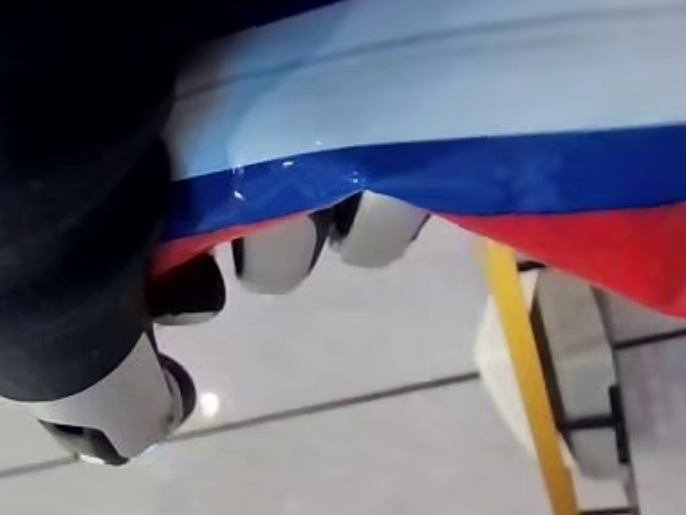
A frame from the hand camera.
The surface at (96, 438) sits 0.090 m from the camera.
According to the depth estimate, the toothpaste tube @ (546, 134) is 0.064 m from the camera.
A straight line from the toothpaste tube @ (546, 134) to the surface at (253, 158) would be 0.032 m long.
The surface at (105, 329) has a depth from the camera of 0.071 m.
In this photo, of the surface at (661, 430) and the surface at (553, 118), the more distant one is the surface at (661, 430).
